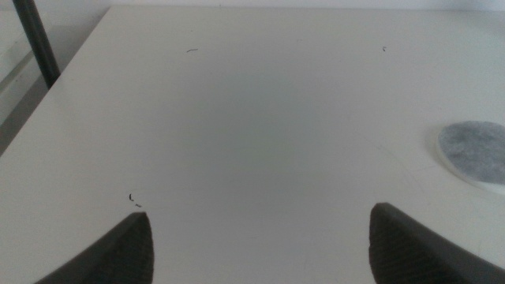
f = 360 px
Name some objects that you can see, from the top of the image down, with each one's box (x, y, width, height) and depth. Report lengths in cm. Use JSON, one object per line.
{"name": "black pole", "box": [13, 0, 47, 88], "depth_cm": 36.3}
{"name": "gray round pad", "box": [437, 121, 68, 64], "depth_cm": 31.1}

